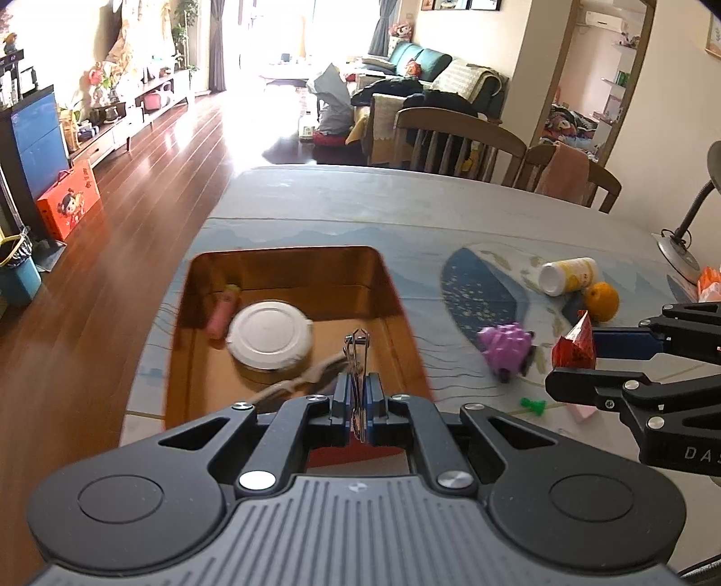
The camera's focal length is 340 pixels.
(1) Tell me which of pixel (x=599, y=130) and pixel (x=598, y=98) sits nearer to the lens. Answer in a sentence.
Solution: Comparing pixel (x=599, y=130) and pixel (x=598, y=98), the smaller distance from the camera belongs to pixel (x=599, y=130).
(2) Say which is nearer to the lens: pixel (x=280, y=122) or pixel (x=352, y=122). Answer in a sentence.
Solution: In the depth comparison of pixel (x=280, y=122) and pixel (x=352, y=122), the closer one is pixel (x=352, y=122).
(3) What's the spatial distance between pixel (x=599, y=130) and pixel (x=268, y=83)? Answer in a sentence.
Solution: Measured point to point, pixel (x=599, y=130) and pixel (x=268, y=83) are 3.16 m apart.
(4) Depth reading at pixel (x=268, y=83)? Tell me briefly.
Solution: The z-distance from the camera to pixel (x=268, y=83) is 2.57 m.
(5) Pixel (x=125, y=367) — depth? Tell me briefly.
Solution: Pixel (x=125, y=367) is at a depth of 1.01 m.
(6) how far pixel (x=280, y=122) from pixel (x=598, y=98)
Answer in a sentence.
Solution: A straight line from pixel (x=280, y=122) to pixel (x=598, y=98) would be 4.03 m long.
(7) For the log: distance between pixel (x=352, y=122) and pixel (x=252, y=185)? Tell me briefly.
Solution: The distance from pixel (x=352, y=122) to pixel (x=252, y=185) is 2.04 m.
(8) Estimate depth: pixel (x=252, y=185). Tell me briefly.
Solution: The image puts pixel (x=252, y=185) at a depth of 0.50 m.
